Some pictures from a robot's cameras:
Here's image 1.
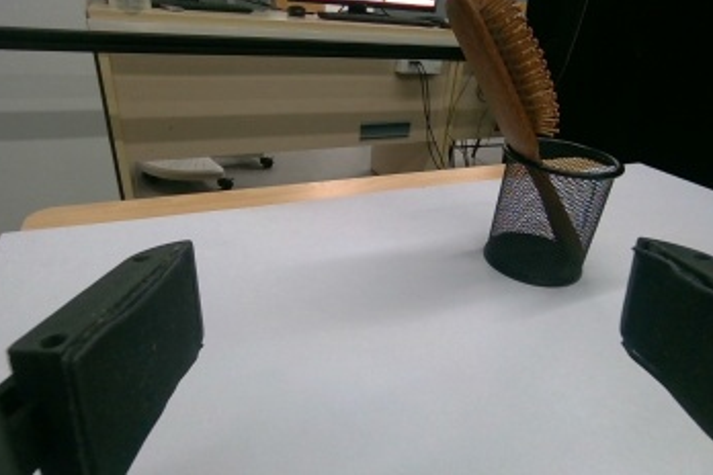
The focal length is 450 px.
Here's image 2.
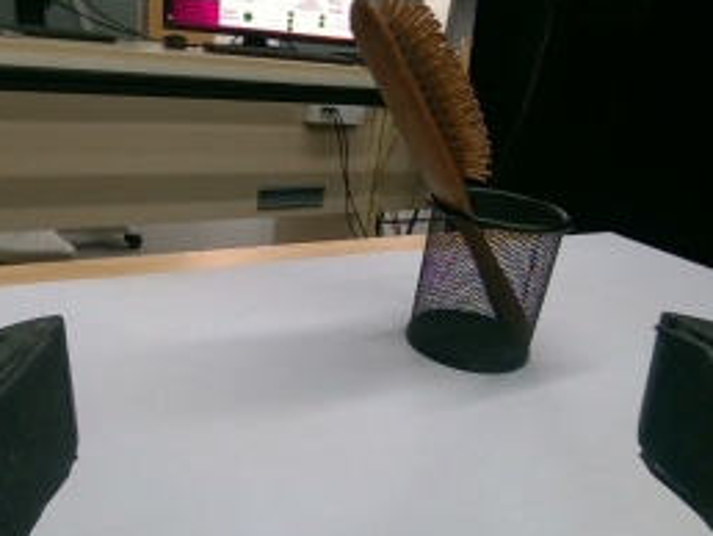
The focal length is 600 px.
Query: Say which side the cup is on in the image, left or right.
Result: Right
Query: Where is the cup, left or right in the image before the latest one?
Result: Right
